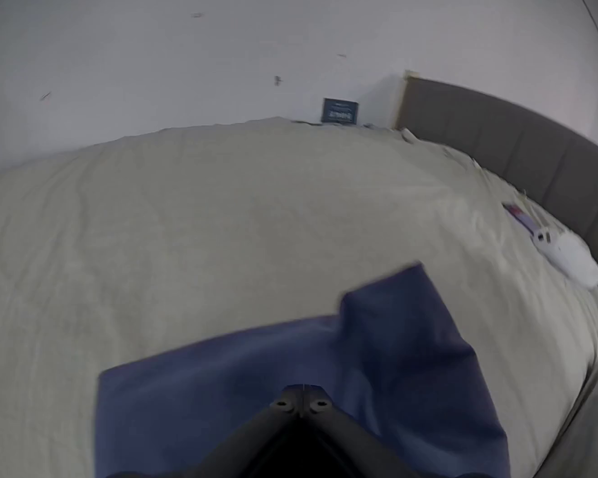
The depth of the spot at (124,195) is 35.6 cm.
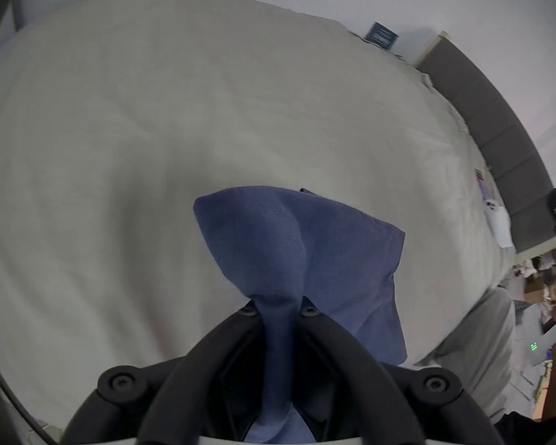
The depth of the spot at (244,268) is 11.2 cm.
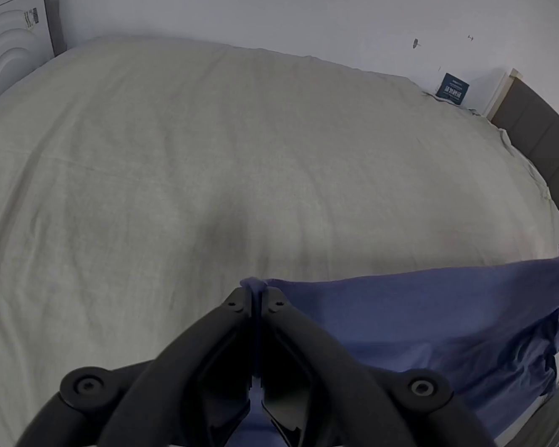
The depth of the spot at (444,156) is 47.7 cm.
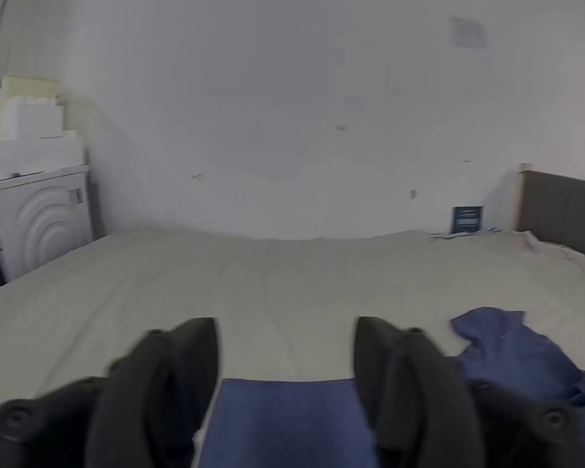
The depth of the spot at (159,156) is 113.3 cm.
